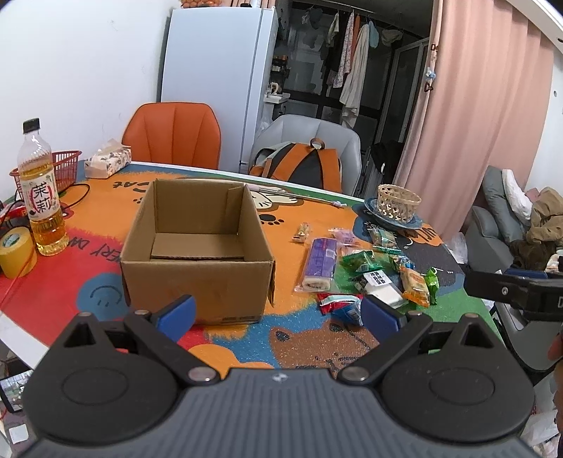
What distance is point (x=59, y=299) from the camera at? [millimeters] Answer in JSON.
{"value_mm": 253}
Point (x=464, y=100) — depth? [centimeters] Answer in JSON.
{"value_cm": 132.8}
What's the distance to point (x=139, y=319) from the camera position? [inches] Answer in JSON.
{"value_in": 3.3}
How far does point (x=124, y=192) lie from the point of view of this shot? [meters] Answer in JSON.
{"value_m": 0.537}
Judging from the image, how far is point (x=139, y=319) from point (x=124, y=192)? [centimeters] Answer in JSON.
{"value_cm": 56.7}
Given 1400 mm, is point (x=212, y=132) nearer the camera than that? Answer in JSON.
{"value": true}
